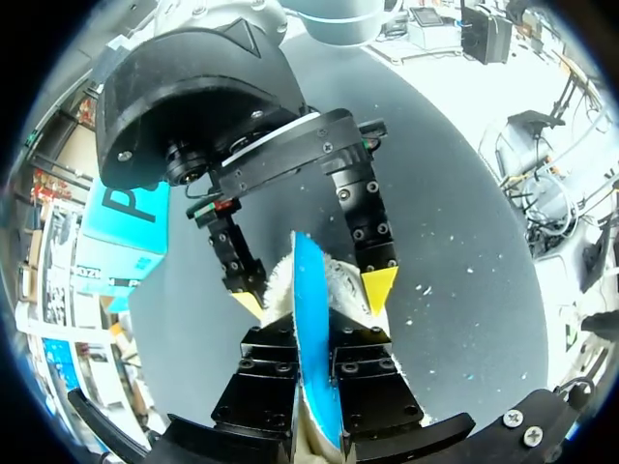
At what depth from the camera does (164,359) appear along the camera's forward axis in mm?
228

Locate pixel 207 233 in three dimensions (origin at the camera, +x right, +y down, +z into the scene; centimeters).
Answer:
(-13.3, -0.5, 22.8)

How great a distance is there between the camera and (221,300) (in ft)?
0.652

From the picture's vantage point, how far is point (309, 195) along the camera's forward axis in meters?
0.183

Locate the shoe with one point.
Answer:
(343, 275)

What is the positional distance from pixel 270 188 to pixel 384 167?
0.113 meters

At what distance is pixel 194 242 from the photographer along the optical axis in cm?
23.5

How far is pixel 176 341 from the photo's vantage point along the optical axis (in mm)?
220

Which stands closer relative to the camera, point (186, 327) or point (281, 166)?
point (281, 166)

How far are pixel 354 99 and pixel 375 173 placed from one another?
0.107 meters

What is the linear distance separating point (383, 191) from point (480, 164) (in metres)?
0.099

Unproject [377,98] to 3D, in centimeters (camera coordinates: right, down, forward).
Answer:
(6.9, -15.5, 18.1)

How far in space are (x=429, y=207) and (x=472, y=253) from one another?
5.0 cm

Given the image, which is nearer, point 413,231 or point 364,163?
point 364,163

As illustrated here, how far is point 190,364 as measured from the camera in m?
0.203

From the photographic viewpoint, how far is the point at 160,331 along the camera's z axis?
0.242 m

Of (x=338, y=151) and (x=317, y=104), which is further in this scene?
(x=317, y=104)

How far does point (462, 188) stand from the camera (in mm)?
133
